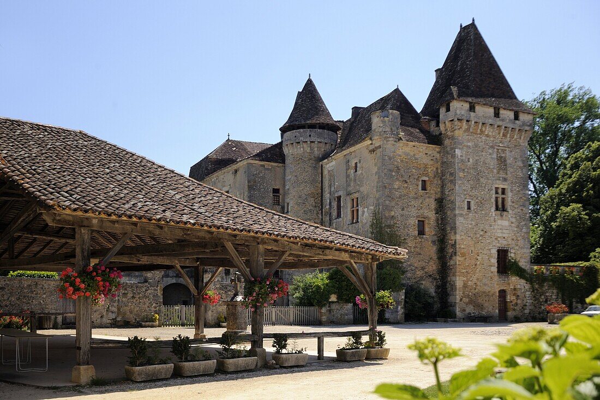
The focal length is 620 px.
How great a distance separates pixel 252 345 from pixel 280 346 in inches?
23.6

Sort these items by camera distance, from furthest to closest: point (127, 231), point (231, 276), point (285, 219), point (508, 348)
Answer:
point (231, 276) → point (285, 219) → point (127, 231) → point (508, 348)

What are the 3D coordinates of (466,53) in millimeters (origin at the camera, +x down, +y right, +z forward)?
(-8292, 9404, 34906)

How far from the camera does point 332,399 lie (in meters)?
8.57

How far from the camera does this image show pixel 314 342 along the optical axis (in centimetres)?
1948

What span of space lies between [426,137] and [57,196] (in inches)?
1012

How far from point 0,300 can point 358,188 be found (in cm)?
1796

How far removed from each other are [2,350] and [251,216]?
614 centimetres

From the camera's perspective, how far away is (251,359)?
38.4 feet

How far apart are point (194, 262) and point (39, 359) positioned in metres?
5.38

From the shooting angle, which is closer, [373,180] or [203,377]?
[203,377]

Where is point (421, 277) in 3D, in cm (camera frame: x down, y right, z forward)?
(395, 616, 3130)

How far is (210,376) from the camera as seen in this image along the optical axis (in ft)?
36.3

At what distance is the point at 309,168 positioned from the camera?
37.0 metres

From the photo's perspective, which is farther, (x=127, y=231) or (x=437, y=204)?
(x=437, y=204)

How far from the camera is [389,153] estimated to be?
102 feet

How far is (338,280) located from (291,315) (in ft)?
8.83

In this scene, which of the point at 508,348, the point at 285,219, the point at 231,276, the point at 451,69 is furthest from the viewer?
the point at 451,69

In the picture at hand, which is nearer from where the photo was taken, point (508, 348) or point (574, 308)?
point (508, 348)

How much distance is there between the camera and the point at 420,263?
31.3 meters

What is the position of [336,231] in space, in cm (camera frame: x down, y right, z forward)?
(77, 89, 1509)

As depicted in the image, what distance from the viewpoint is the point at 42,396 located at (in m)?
8.73

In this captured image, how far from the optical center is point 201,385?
391 inches
